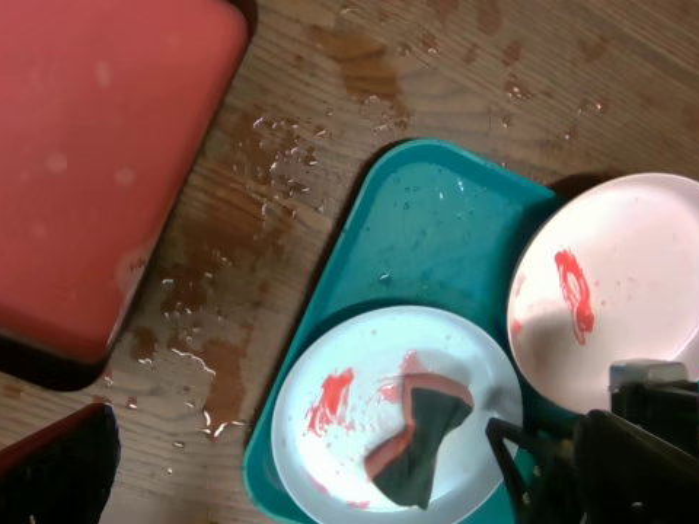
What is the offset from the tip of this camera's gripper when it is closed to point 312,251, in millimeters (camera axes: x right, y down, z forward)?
(-25, -42, 239)

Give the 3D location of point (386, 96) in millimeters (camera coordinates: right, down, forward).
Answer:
(25, -113, 324)

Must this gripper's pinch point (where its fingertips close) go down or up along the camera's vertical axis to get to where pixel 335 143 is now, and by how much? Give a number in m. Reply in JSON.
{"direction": "up", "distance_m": 0.115}

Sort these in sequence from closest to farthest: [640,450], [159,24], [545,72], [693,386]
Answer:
[640,450], [693,386], [159,24], [545,72]

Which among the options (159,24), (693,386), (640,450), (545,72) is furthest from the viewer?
(545,72)

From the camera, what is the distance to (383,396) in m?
0.356

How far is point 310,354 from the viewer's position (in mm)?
337

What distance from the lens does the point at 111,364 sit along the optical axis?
32.8 cm

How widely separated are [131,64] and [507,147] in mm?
258

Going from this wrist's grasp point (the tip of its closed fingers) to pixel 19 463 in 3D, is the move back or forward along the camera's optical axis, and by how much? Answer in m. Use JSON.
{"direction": "back", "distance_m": 0.027}

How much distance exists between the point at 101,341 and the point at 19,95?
0.163m

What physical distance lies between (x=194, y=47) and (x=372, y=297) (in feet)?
0.664

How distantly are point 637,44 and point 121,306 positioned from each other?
0.410 metres

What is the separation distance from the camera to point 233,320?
0.335m

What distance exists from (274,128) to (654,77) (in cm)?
28.3

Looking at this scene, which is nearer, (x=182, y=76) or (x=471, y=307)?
(x=182, y=76)

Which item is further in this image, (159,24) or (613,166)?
(613,166)

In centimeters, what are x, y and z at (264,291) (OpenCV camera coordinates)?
(-6.0, 2.1, 33.4)

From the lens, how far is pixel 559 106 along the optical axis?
0.343 m

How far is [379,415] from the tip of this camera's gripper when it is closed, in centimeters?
27.7

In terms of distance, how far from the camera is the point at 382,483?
1.108ft

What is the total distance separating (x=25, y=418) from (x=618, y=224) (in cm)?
44.3

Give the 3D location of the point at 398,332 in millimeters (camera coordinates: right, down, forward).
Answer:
(36, 52, 349)

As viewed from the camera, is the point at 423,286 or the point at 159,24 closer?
the point at 159,24

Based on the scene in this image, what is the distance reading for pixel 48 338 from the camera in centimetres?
31.3

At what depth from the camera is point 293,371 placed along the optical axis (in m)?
0.336

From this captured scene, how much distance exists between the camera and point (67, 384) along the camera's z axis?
32.1cm
